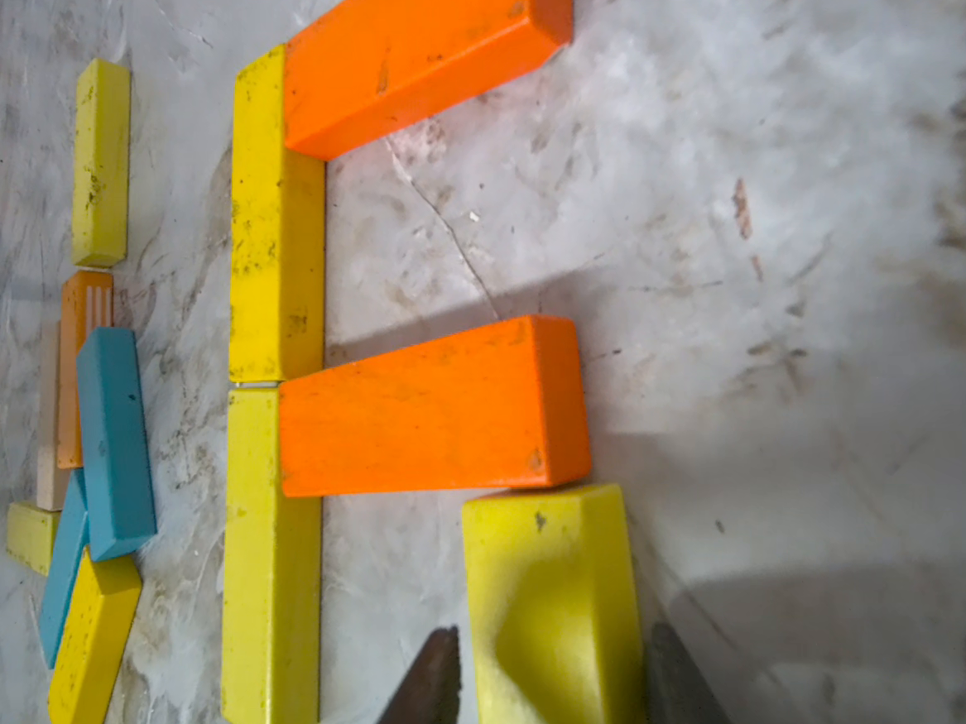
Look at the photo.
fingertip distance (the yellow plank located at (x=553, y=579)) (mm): 14
